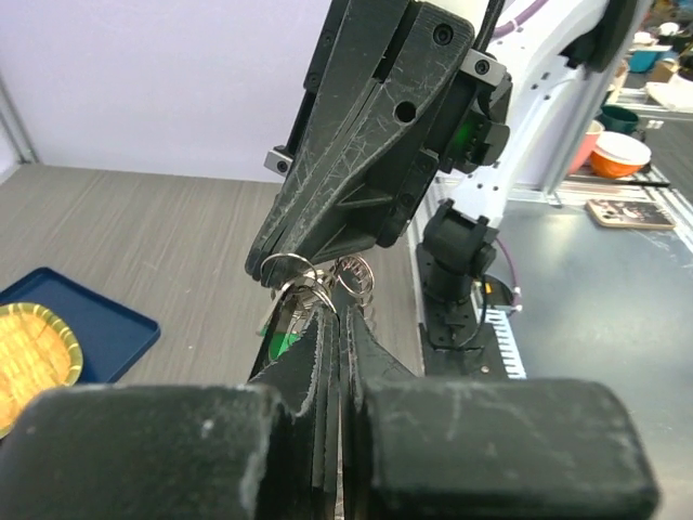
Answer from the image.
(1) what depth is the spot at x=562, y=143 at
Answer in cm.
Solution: around 77.7 centimeters
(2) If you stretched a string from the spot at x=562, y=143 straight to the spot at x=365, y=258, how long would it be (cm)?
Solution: around 43.9 centimeters
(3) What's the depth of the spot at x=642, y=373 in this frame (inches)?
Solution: around 21.5 inches
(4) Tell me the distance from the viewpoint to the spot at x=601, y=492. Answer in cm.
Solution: around 3.0 centimeters
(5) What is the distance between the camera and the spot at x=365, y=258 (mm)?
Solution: around 666 millimeters
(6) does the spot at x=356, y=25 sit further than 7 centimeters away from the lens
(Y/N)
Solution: Y
